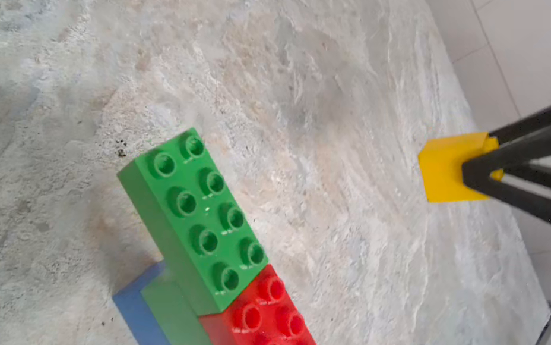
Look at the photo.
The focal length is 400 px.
How much is the distance from the spot at pixel (175, 63) to the spot at pixel (373, 281)? [mm]

Straight line: 240 millimeters.

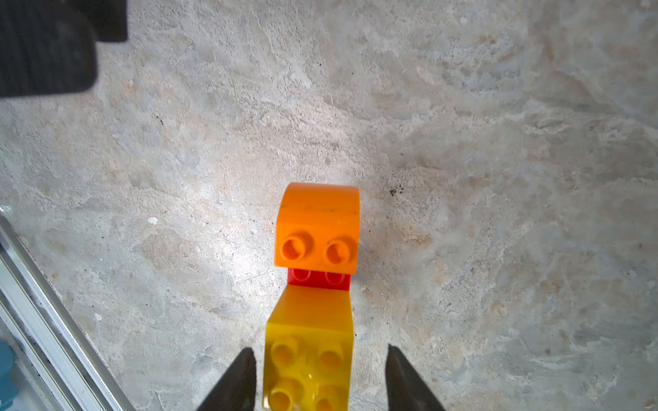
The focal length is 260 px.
How much is the distance from the spot at pixel (120, 156) to the spot at pixel (395, 179)? [mm]

Straight line: 252 millimeters.

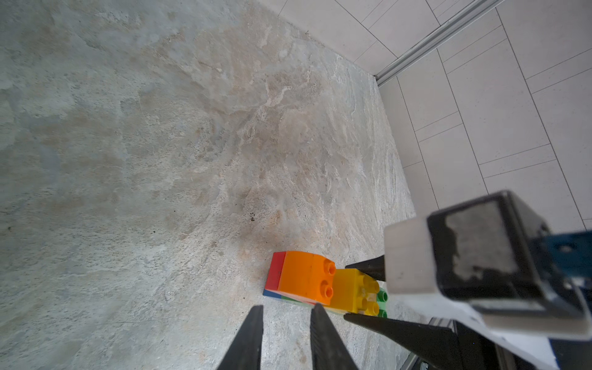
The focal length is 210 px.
How much is the distance from the spot at pixel (299, 104) to the spot at pixel (374, 124)? [mm]

Straight line: 320 millimeters.

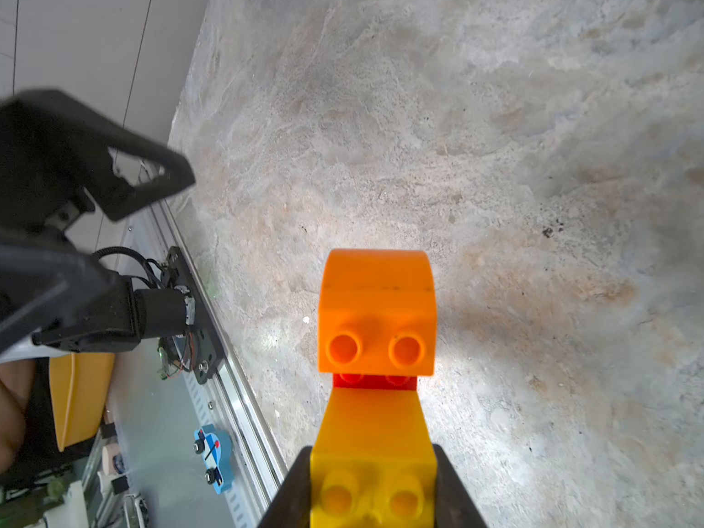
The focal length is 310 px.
How much is the distance from the spot at pixel (548, 285) to the spot at pixel (530, 183)? [mm]

Straight line: 60 millimeters.

